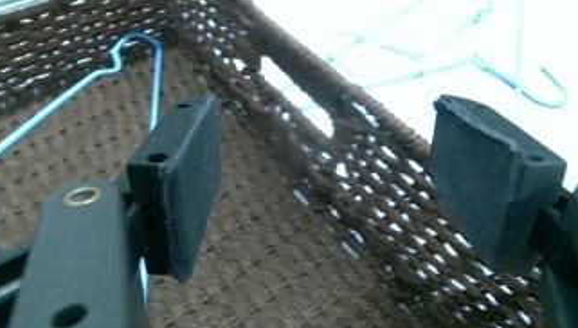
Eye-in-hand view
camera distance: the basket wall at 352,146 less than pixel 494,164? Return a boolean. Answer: false
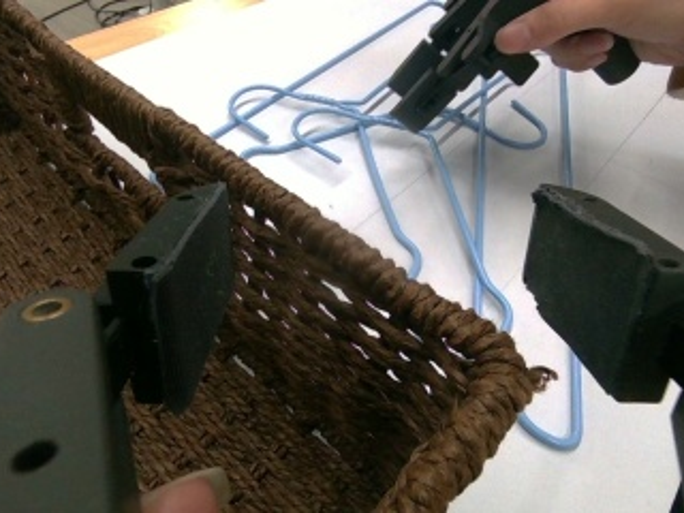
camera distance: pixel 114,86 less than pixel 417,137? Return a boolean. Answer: true
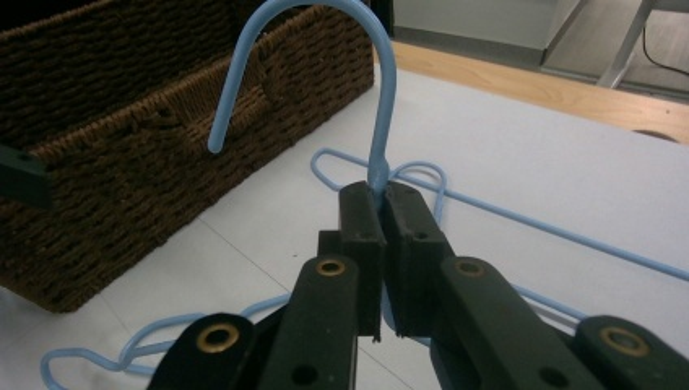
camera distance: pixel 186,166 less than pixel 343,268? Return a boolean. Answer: false
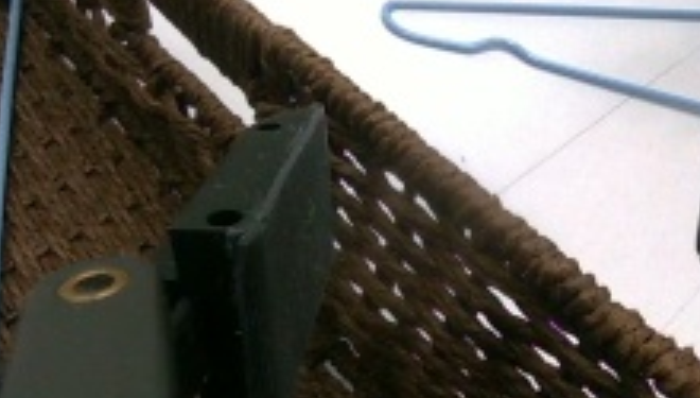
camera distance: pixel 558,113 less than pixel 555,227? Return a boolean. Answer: false
